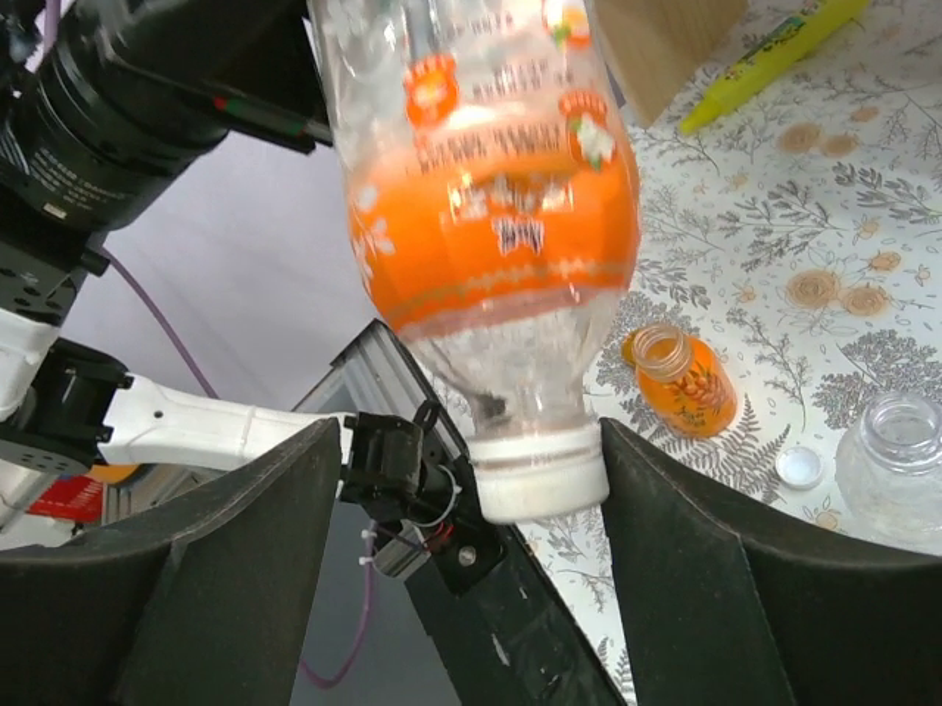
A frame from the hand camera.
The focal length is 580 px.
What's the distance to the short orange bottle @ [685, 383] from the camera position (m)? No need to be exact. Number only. 0.42
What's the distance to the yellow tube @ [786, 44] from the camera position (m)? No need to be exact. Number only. 0.60
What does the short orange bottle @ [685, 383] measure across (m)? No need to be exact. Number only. 0.06
